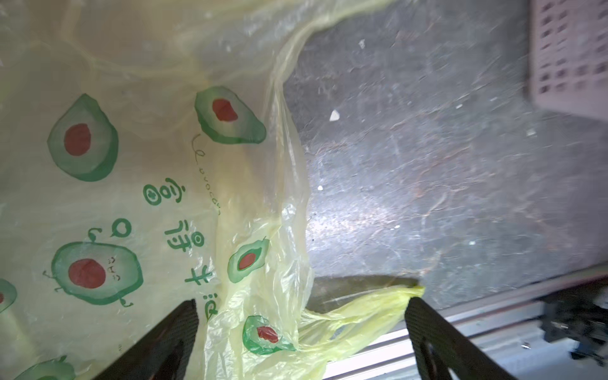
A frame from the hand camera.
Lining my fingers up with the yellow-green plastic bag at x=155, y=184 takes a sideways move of 113 mm to the left.
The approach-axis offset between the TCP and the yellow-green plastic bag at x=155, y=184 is 86 mm.
